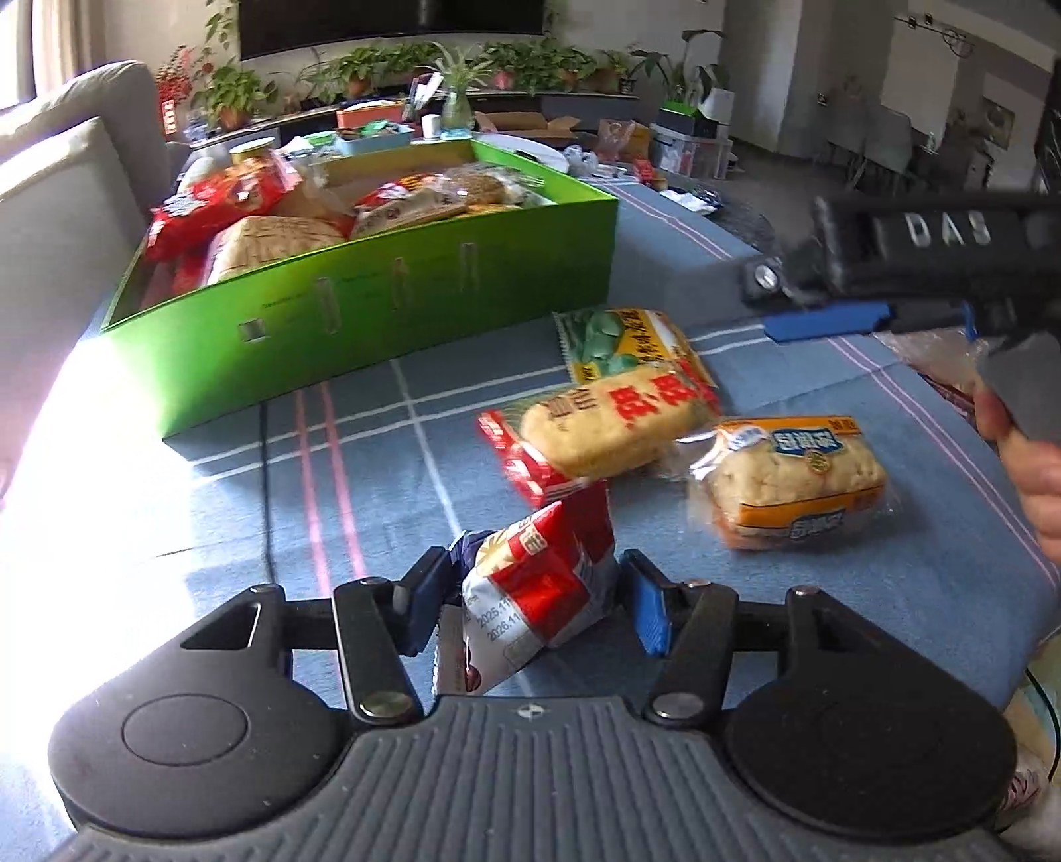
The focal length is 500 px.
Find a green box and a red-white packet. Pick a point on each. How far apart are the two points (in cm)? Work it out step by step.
Green box: pixel (372, 299), depth ≈ 22.9 cm
Red-white packet: pixel (538, 591), depth ≈ 11.6 cm
Difference in the image plane ≈ 13.3 cm
Depth difference = 22.9 - 11.6 = 11.3 cm
Total distance = √(difference in the image plane² + depth difference²) = √(13.3² + 11.3²) = 17.5 cm
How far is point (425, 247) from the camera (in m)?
0.225
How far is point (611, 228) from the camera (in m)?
0.272
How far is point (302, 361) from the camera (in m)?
0.230
